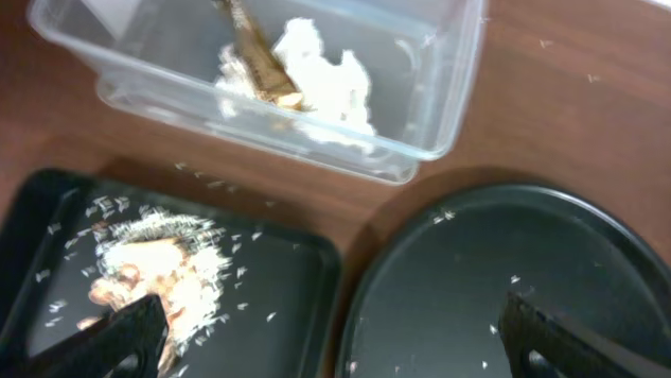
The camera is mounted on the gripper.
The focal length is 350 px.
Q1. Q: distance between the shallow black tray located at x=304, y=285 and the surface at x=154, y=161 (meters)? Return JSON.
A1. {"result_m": 0.185}

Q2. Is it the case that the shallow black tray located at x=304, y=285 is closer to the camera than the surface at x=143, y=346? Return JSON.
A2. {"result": false}

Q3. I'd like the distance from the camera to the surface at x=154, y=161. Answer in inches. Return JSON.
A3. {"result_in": 12.9}

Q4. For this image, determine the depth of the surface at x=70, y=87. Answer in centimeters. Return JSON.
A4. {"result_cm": 33.4}

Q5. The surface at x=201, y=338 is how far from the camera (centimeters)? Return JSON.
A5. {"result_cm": 29.8}

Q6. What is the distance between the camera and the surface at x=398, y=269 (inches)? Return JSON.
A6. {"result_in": 13.0}

